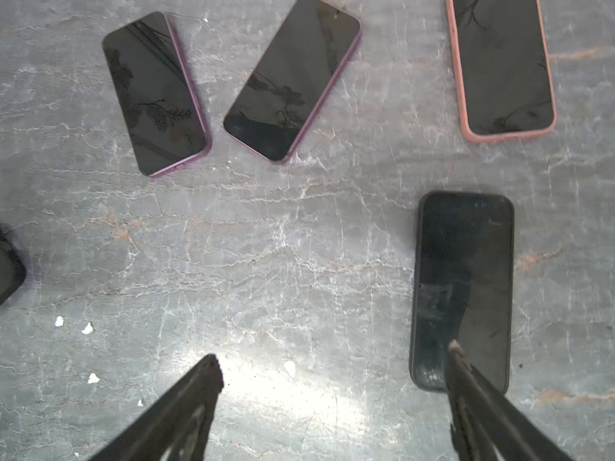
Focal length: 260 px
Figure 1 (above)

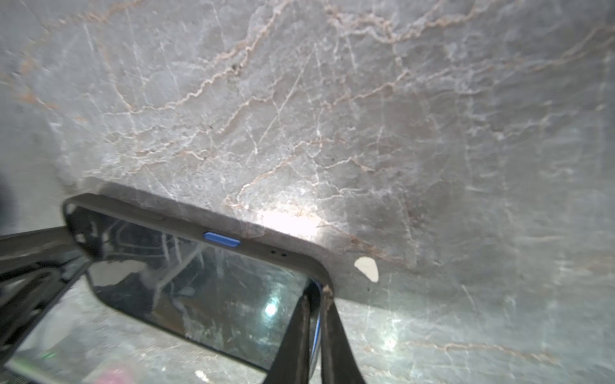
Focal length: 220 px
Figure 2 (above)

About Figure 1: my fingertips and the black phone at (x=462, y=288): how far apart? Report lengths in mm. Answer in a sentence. The gap between the jaw tips and the black phone at (x=462, y=288) is about 156 mm.
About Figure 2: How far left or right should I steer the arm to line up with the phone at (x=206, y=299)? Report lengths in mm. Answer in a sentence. In the left-right direction, the phone at (x=206, y=299) is displaced from the claw by 58 mm to the left.
